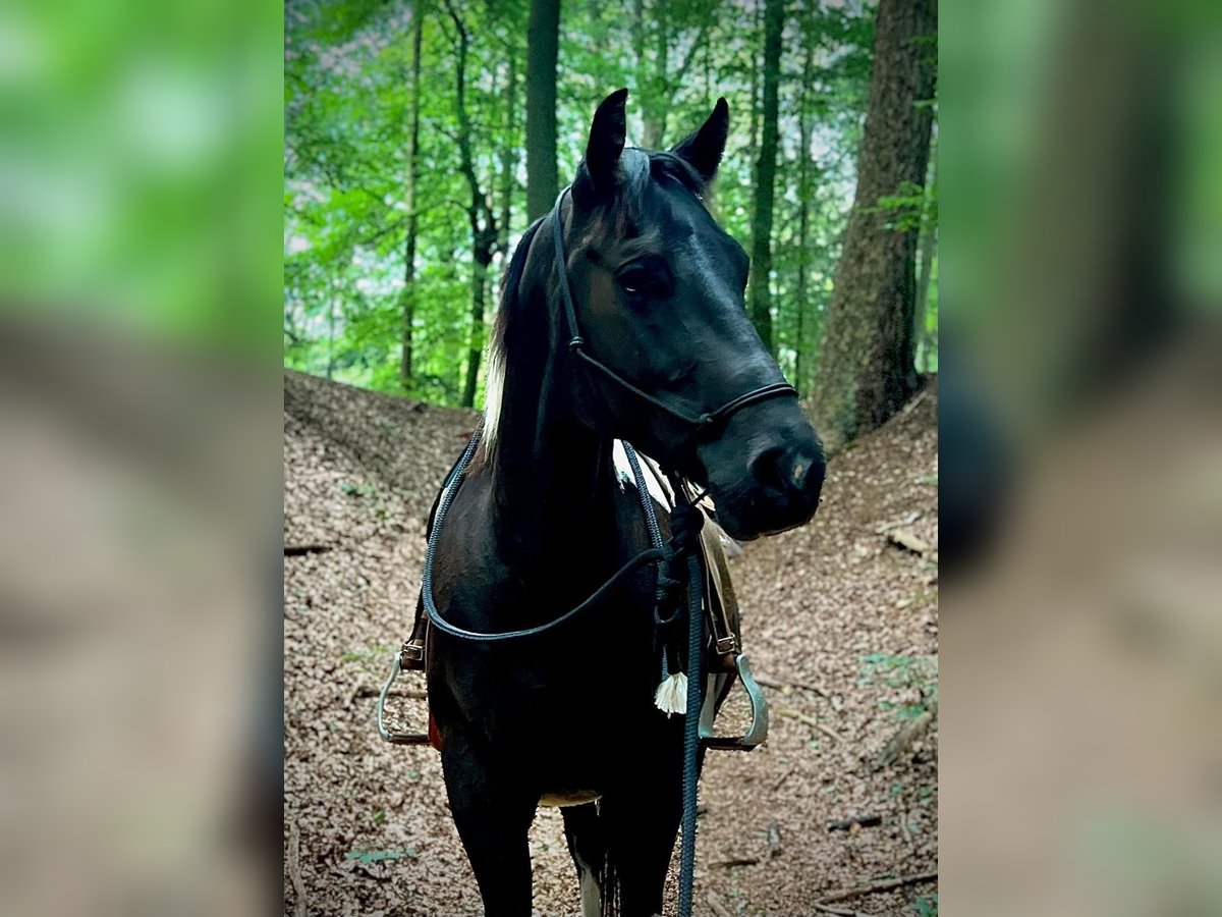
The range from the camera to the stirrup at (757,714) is 2.08 metres.
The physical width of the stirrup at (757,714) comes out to 0.15 metres.
